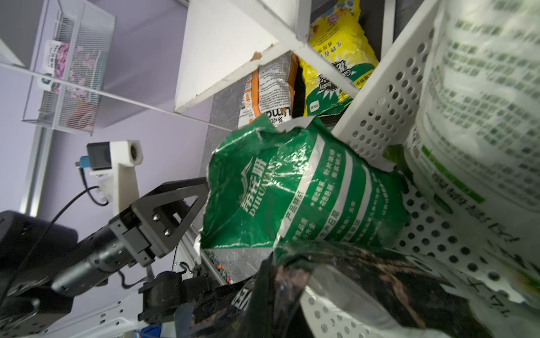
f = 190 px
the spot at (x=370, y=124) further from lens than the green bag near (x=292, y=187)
Yes
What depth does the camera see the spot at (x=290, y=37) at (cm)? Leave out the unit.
11.8
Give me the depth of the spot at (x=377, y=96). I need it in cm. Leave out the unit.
16.5
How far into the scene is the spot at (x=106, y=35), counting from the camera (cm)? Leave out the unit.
41.3
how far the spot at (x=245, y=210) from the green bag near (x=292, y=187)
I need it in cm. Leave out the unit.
3.9
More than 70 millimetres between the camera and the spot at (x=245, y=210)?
Yes
